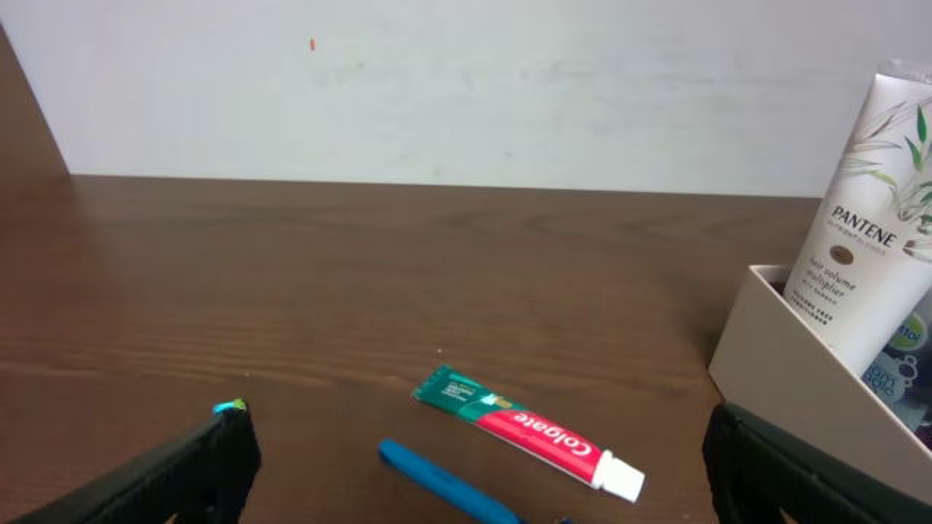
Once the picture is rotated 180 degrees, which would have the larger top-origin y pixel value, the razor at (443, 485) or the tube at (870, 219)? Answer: the tube
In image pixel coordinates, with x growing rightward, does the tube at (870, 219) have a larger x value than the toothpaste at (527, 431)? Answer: yes
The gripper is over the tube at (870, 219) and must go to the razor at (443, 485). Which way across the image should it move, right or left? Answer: left
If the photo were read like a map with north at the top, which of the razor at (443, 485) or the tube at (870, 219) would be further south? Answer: the razor
